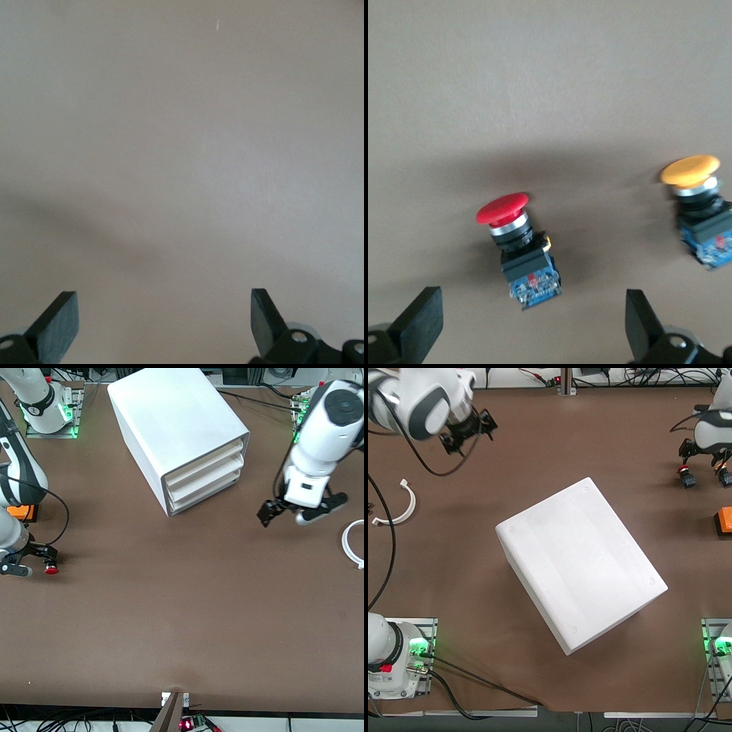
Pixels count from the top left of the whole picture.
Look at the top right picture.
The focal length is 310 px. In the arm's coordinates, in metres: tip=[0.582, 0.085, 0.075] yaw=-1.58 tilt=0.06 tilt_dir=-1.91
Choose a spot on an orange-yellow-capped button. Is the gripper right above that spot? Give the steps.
Orange-yellow-capped button: at (701, 210)
Going straight down, the gripper lands at: (537, 257)
Gap right in the image ~ 0.119 m
Gap up in the image ~ 0.030 m
Image right, in the arm's axes = (cos(yaw), sin(yaw)) = (cos(-1.58), sin(-1.58)) = (-0.009, -1.000)
Image up, in the arm's axes = (-sin(yaw), cos(yaw)) = (1.000, -0.009)
Move = gap right * image right + gap up * image up = 0.119 * (-0.009, -1.000) + 0.030 * (1.000, -0.009) = (0.029, -0.119) m
Target = tip + move = (0.582, 0.085) + (0.029, -0.119) = (0.611, -0.034) m
Length of the move = sqrt(0.029**2 + (-0.119)**2) = 0.122 m
Lined up (within 0.02 m)? 0.122 >= 0.02, so no
